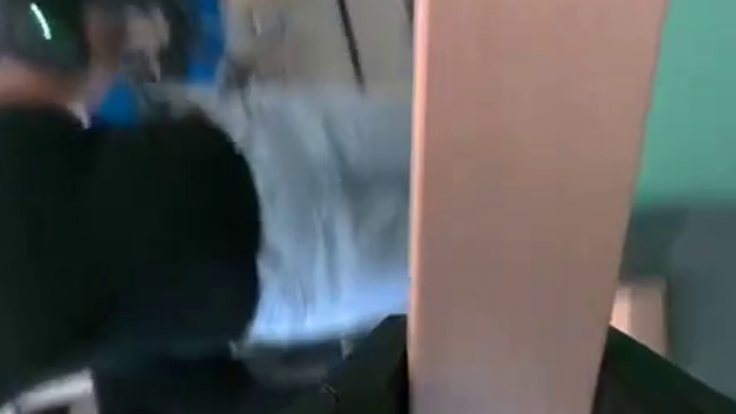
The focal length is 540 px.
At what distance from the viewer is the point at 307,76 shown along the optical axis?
2514mm

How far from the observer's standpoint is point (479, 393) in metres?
0.08

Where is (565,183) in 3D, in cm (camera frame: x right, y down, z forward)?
(2.5, -0.3, 6.6)

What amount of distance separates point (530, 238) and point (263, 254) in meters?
0.53

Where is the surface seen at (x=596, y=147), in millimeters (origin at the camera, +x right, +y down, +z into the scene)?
(28, -7, 64)

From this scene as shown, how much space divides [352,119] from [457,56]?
574 mm

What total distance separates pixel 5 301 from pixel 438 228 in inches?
20.56

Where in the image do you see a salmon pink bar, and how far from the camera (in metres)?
(532, 207), 0.067 metres

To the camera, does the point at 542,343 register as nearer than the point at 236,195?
Yes

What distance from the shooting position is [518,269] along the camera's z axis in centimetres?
7.0

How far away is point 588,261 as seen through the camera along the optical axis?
2.72 inches

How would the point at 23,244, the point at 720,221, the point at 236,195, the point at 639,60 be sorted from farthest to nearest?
the point at 236,195 → the point at 23,244 → the point at 720,221 → the point at 639,60

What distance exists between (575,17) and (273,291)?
1.839 ft

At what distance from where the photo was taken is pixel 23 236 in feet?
1.60

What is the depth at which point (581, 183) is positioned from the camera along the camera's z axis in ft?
0.21

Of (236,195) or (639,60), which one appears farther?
(236,195)

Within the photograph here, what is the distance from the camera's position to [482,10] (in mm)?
61

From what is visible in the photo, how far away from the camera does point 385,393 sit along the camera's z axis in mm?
71
